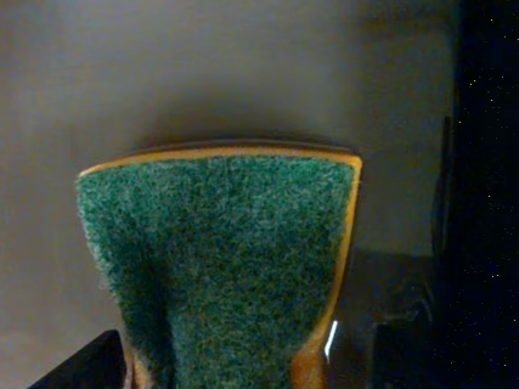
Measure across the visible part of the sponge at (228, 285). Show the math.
Actual span ≈ 5.3 cm
Edge pixels: (109, 287), (339, 285)
Apparent span = √((339 - 109)² + (287 - 285)²) = 230 px
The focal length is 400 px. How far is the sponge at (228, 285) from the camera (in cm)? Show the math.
Depth = focal length · actual span / apparent span = 400 · 5.3 / 230 = 9.2 cm
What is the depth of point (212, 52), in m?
0.095
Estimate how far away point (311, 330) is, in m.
0.091
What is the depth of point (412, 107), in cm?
9.1
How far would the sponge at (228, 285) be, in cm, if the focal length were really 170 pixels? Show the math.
Depth = focal length · actual span / apparent span = 170 · 5.3 / 230 = 3.9 cm
